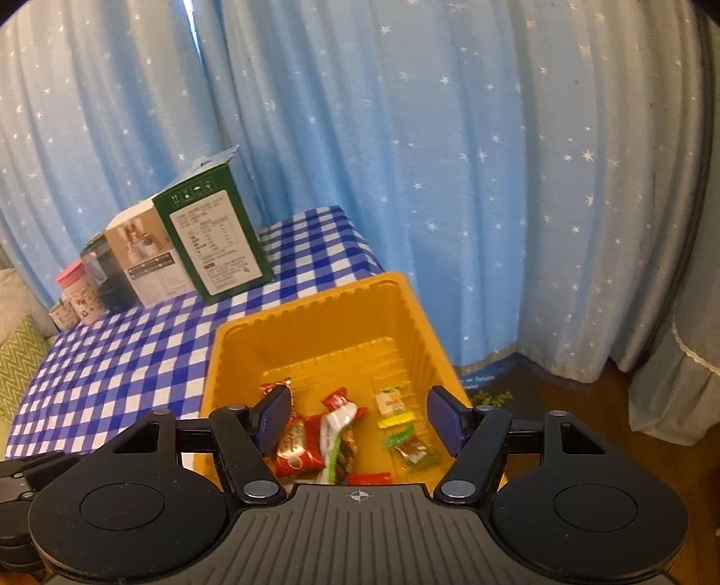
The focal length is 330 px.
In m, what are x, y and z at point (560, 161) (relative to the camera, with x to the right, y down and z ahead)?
(0.465, -0.343, 0.618)

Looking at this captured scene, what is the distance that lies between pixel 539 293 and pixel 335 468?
34.85 inches

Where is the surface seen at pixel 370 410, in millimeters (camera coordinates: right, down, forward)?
(12, 92, 306)

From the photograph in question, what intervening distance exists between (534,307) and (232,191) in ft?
2.977

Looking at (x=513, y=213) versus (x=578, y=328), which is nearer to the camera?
(x=513, y=213)

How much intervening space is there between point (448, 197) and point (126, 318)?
2.486 feet

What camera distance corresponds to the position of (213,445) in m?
0.082

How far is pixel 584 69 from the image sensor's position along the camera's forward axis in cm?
45.7

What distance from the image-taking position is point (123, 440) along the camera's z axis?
0.219 ft

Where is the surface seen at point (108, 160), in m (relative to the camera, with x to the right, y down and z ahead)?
(-0.680, -0.411, 0.670)

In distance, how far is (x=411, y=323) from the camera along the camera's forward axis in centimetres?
30.0

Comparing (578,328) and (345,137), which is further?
(578,328)

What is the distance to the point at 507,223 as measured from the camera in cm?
80.2

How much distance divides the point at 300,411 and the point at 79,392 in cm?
42.8

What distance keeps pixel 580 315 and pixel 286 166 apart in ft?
2.949

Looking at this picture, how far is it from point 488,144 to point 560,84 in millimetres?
237

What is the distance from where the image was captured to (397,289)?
0.340 metres

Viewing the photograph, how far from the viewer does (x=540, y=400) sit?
3.327ft

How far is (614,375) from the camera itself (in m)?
0.976

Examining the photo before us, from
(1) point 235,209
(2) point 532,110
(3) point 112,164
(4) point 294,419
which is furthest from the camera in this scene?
(3) point 112,164

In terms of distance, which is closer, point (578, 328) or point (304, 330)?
point (304, 330)

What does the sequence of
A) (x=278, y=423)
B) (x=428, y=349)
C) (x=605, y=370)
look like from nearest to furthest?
(x=278, y=423), (x=428, y=349), (x=605, y=370)

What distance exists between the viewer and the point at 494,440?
0.242 feet
